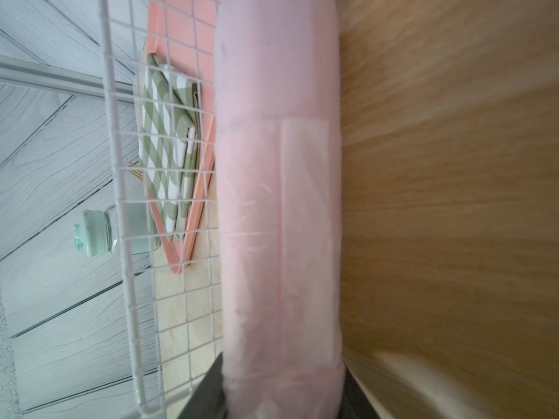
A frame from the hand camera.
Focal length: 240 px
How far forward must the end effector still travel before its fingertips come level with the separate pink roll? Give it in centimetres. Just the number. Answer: 1.3
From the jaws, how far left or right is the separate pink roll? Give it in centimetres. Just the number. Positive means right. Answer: -0.2
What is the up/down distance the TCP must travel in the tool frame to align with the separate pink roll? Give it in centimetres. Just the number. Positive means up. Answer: 10.0
